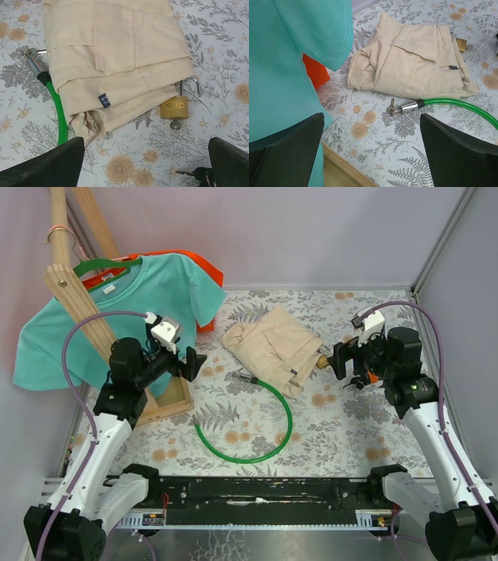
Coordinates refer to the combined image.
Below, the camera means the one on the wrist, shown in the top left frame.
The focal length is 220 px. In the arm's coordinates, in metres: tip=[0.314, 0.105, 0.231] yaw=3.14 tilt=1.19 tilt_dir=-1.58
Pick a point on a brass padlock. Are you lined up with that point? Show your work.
Brass padlock: pixel (175, 106)
Where the gripper would land if lowered vertically: (145, 168)
Gap right in the image ≈ 0.052 m
Gap up in the image ≈ 0.101 m
Image right, in the arm's axes = (cos(yaw), sin(yaw)) = (cos(3.14), sin(3.14)) = (-1.000, 0.002)
Image up, in the arm's axes = (-sin(yaw), cos(yaw)) = (-0.002, -1.000)
Move = gap right · image right + gap up · image up = 0.052 · (-1.000, 0.002) + 0.101 · (-0.002, -1.000) = (-0.052, -0.101) m
Target = tip + move = (0.314, 0.105) + (-0.052, -0.101) = (0.262, 0.004) m
Distance to move = √((-0.052)² + (-0.101)²) = 0.114 m
Lined up (within 0.02 m)? 0.114 ≥ 0.02, so no
